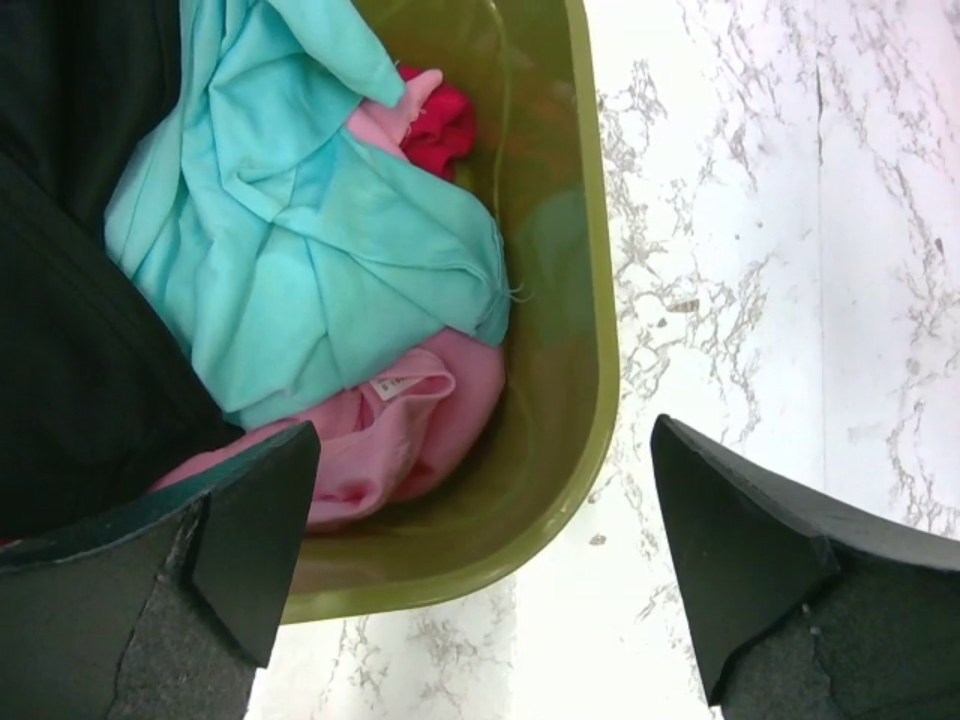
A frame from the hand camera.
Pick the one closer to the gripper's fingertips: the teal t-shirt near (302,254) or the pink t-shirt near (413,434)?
The pink t-shirt.
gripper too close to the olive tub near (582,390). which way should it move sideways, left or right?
Left.
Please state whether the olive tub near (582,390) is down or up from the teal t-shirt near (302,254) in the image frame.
Down.
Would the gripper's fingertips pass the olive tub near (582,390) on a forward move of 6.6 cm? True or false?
True.
